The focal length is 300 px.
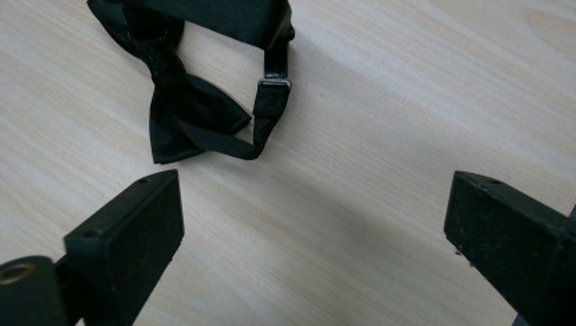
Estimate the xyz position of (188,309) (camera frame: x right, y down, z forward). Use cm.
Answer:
(-5.1, 7.5, 15.3)

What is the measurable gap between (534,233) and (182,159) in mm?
143

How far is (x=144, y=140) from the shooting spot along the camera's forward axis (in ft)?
0.514

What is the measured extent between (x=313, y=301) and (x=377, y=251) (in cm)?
4.0

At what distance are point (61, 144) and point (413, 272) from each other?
195mm

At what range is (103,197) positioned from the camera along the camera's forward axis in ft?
0.509

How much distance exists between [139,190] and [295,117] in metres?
0.091

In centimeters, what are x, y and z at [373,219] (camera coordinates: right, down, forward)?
(4.3, 2.8, 15.1)

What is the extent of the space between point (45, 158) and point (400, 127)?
0.187 meters

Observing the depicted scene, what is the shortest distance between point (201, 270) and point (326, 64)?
0.123 m

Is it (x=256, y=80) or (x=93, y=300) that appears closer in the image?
(x=93, y=300)

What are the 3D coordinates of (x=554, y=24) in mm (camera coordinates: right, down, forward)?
(132, -69, 150)

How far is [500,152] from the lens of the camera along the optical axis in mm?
145

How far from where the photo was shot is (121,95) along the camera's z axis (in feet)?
0.528

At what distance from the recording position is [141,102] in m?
0.159

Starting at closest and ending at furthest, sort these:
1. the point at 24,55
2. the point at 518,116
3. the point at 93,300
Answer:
the point at 93,300 < the point at 518,116 < the point at 24,55

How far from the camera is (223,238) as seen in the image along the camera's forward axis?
0.156 metres

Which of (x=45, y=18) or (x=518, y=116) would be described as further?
(x=45, y=18)

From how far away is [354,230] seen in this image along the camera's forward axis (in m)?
0.151

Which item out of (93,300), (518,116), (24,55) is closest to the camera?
(93,300)

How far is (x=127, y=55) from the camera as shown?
0.163m

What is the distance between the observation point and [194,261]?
6.12 inches

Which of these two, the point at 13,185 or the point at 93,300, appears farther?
the point at 13,185
